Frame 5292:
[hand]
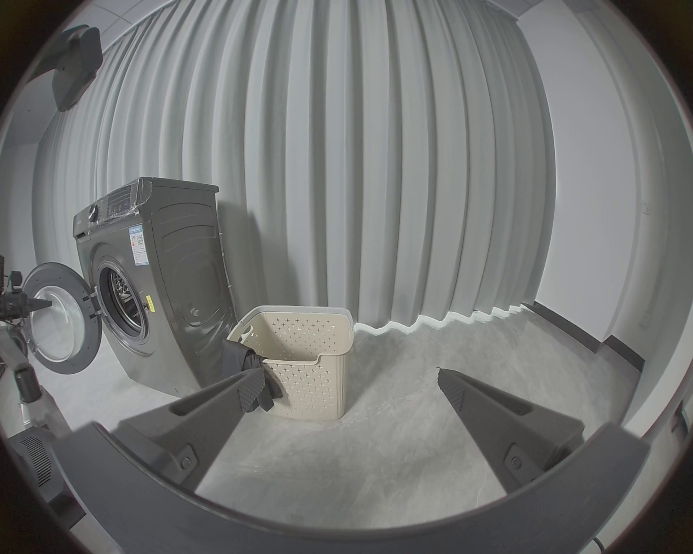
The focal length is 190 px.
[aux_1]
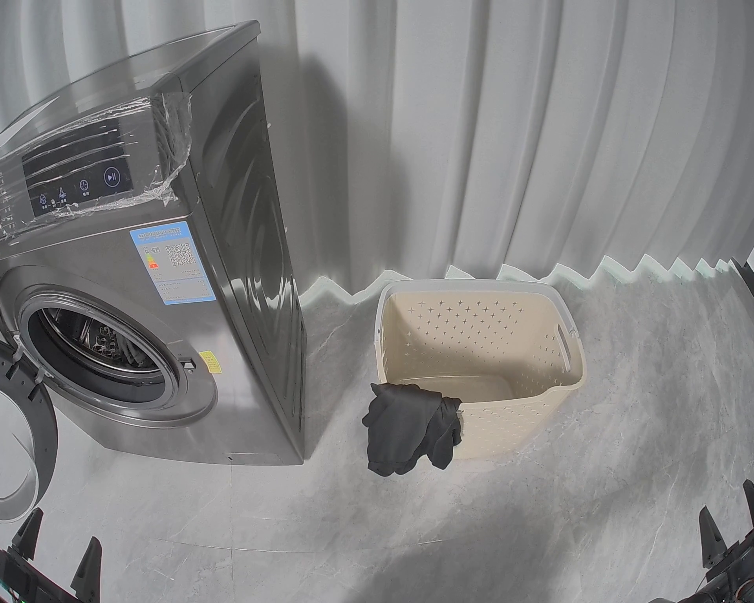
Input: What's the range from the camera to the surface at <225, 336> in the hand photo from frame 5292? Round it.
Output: ~74 cm
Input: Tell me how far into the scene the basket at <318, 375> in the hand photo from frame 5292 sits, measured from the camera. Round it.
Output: ~49 cm
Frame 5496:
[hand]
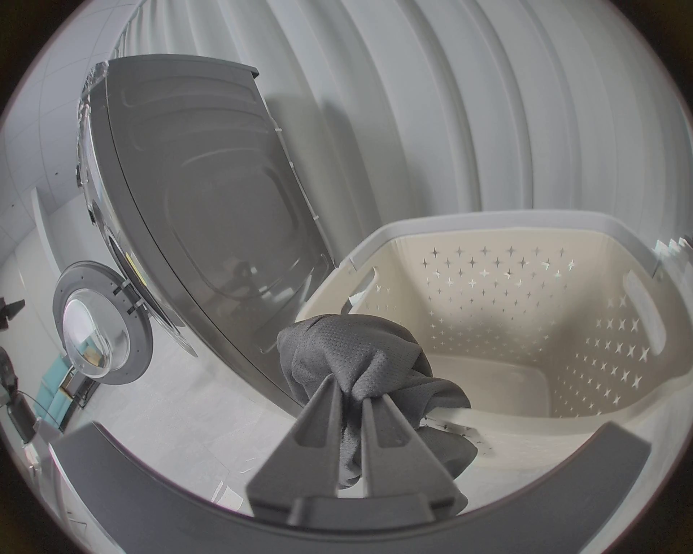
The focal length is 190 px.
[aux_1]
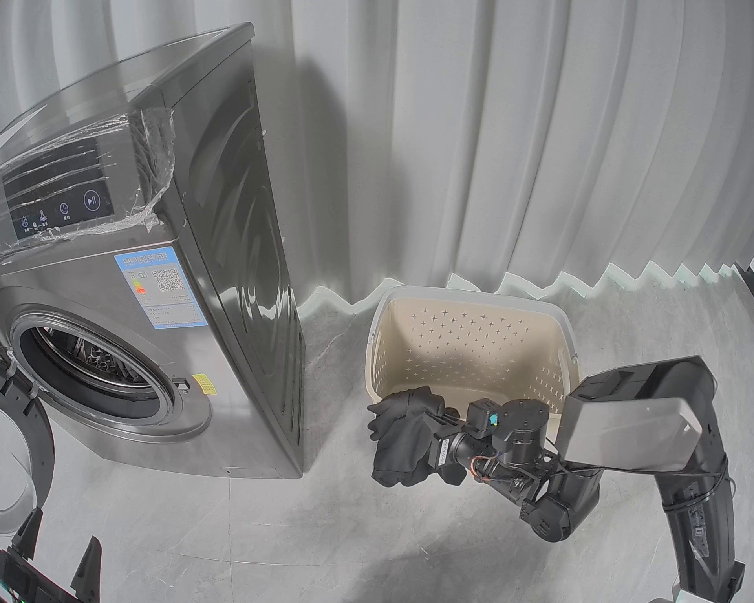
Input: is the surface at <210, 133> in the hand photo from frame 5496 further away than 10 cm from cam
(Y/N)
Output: Y
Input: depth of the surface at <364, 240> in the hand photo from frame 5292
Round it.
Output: ~97 cm
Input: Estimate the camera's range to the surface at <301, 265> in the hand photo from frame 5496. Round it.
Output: ~43 cm
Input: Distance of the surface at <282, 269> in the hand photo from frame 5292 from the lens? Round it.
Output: ~99 cm
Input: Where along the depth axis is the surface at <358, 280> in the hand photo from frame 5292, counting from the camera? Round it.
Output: ~105 cm
